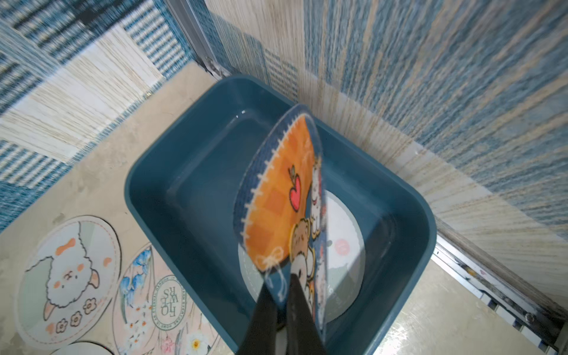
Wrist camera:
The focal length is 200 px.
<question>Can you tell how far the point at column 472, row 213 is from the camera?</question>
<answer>around 0.232 m</answer>
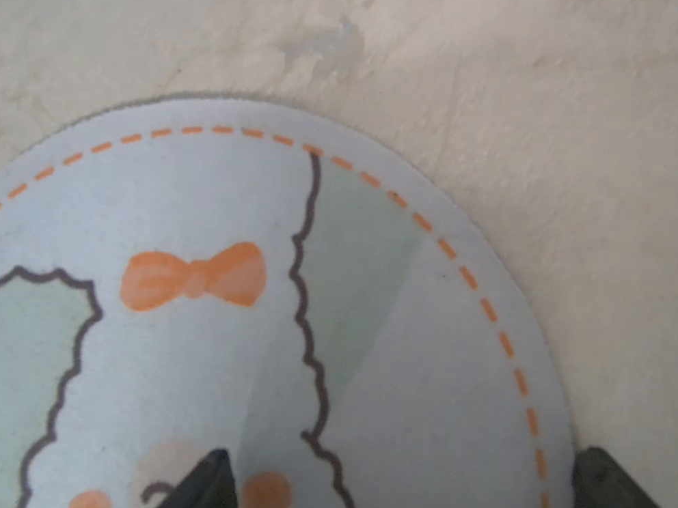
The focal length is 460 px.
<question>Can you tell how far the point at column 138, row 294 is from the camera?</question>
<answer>around 0.119 m</answer>
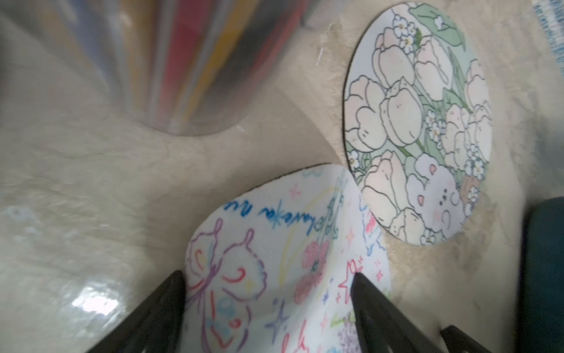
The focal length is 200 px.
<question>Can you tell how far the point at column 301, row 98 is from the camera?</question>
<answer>around 0.114 m</answer>
